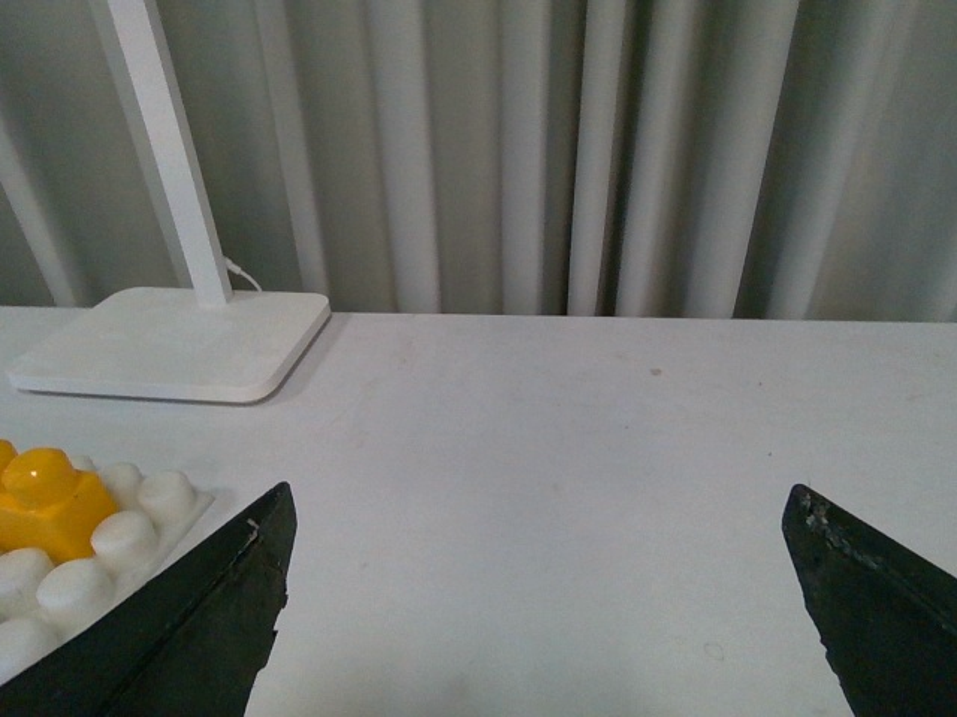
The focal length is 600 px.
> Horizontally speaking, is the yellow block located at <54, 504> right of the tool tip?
No.
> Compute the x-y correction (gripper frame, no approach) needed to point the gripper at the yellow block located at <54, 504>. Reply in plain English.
The in-plane displacement from the gripper axis to the yellow block located at <54, 504> amounts to 0.195 m left and 0.113 m down.
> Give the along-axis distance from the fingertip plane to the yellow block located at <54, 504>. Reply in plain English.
The approach-axis offset between the TCP and the yellow block located at <54, 504> is 0.117 m.
